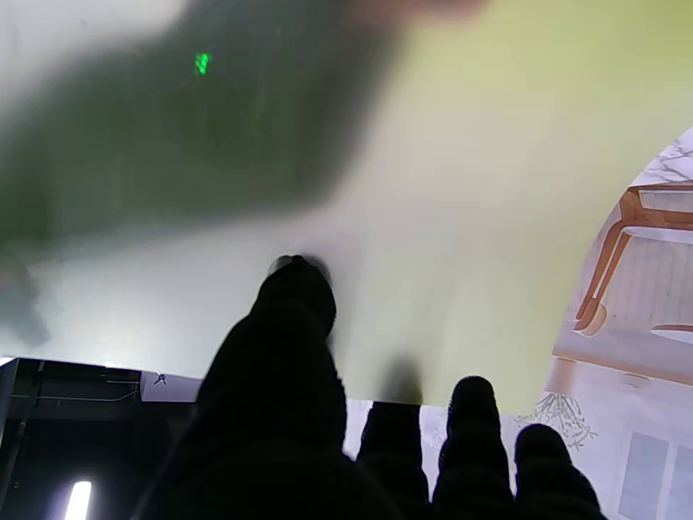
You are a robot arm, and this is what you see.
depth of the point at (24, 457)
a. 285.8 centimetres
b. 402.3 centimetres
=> b
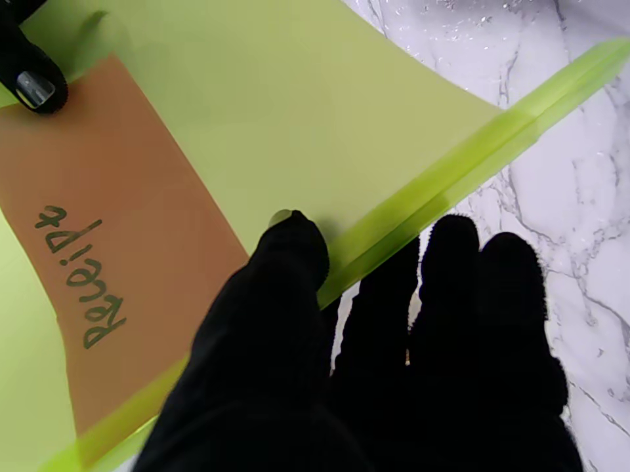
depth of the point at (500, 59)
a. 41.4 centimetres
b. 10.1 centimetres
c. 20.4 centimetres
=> c
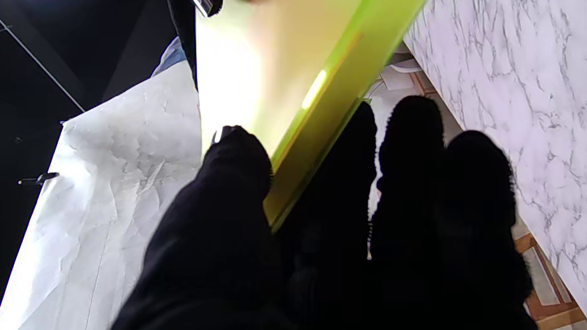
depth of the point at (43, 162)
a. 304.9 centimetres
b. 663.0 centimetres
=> a
